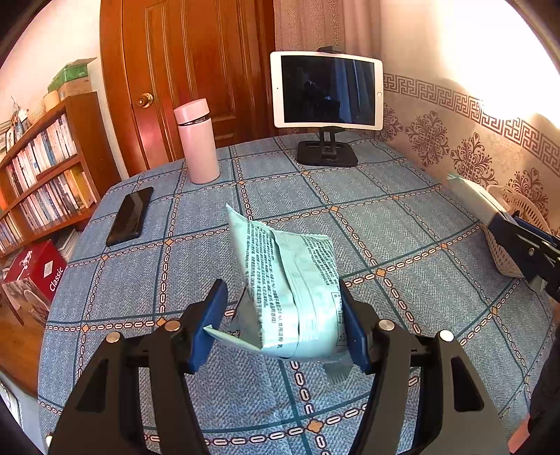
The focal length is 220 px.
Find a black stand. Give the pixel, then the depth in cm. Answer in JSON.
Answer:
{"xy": [328, 154], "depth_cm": 44.0}

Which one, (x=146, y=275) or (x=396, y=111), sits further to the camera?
(x=396, y=111)

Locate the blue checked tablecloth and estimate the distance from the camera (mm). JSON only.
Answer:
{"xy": [385, 217], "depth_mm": 301}

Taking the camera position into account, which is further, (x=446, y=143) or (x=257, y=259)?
(x=446, y=143)

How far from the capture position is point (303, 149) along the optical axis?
498 mm

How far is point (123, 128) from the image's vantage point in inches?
29.26

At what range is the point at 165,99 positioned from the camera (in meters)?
0.738

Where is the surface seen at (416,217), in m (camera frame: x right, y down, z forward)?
(0.222, -0.020, 0.295)

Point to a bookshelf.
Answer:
[46, 168]

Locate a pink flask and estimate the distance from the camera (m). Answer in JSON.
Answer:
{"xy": [198, 140], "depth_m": 0.353}

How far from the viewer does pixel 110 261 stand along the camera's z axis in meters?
0.260

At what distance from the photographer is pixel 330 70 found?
0.336 m

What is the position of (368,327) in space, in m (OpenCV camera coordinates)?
(0.036, 0.038, 0.073)

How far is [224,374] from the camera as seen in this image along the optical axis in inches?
6.12

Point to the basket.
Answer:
(504,259)

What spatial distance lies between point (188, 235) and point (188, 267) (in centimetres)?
6.4

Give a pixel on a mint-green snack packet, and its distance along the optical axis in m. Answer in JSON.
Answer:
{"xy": [291, 277], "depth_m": 0.096}

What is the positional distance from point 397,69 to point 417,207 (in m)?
0.356

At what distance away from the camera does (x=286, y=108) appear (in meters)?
0.384

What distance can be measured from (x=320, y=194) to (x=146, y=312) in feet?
1.021

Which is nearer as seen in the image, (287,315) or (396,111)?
(287,315)

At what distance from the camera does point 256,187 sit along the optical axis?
15.08 inches

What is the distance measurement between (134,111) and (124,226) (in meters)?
0.777
